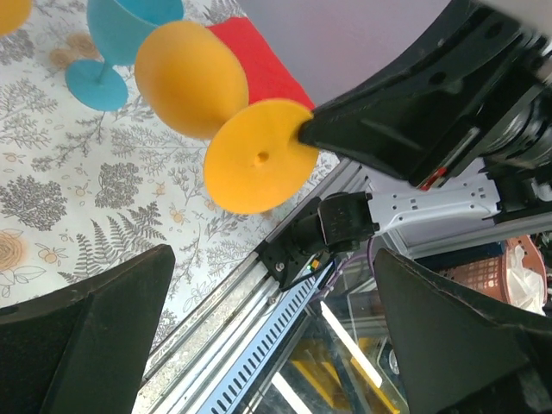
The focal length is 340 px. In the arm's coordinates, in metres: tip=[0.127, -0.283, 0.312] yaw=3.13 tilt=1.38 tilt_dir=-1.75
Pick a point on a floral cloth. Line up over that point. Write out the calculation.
Floral cloth: pixel (100, 187)
Where the gripper would land: (89, 319)
Error right in the image ≈ -0.022 m (measured parallel to the ground, though from here the point appears right of the landing spot)
Error up in the image ≈ 0.151 m
Image right, in the arm's axes = (cos(yaw), sin(yaw)) = (cos(3.13), sin(3.13)) = (-1.000, 0.012)
Image up, in the arm's axes = (-sin(yaw), cos(yaw)) = (-0.012, -1.000)
Move = error right × image right + error up × image up = -0.022 × (-1.000, 0.012) + 0.151 × (-0.012, -1.000) = (0.020, -0.151) m
Goal = tip + move = (0.127, -0.283) + (0.020, -0.151) = (0.147, -0.434) m
Distance to move = √(0.020² + (-0.151)²) = 0.152 m
Lined up before the move (within 0.02 m)? 0.152 ≥ 0.02, so no
